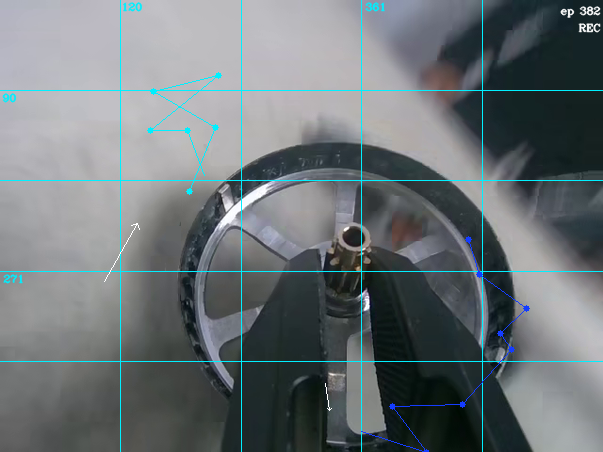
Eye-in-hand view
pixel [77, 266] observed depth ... 9.0 cm
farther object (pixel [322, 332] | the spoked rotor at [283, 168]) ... the spoked rotor at [283, 168]
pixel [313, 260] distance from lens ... 8.8 cm
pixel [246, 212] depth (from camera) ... 12.1 cm
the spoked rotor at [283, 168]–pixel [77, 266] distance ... 6.5 cm
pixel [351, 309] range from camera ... 10.1 cm
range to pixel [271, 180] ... 12.2 cm
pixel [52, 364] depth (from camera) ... 7.6 cm
